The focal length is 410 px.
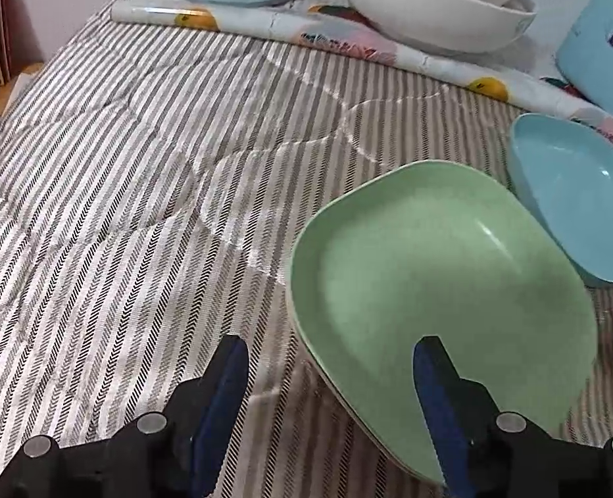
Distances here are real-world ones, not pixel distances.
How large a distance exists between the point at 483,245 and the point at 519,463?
0.16 metres

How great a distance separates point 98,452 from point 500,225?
0.21 m

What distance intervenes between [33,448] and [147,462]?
28mm

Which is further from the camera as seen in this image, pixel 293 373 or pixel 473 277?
pixel 473 277

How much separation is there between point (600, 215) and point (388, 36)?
8.98 inches

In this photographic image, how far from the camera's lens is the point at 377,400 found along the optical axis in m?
0.16

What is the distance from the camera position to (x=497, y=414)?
0.253 ft

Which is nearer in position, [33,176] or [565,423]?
[565,423]

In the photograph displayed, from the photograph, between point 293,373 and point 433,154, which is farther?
point 433,154

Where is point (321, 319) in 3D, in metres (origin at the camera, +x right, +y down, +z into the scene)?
(0.007, 0.031, 0.174)

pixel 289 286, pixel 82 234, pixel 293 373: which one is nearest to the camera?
pixel 289 286

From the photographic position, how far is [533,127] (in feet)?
0.85

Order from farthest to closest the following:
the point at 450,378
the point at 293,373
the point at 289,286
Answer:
the point at 293,373, the point at 289,286, the point at 450,378

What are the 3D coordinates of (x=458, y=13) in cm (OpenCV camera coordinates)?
(11.0, -17.4, 24.6)

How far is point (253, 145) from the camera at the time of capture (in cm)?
24.0

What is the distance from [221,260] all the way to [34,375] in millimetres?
112

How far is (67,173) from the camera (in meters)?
0.21

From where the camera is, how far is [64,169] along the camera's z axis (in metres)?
0.21

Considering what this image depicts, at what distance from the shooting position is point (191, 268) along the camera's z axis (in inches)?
7.65

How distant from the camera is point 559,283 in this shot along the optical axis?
0.18 m

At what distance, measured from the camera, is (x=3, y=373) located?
0.15 metres

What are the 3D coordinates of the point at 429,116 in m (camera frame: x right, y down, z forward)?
(0.090, -0.098, 0.278)

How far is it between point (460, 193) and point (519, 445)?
0.16 m
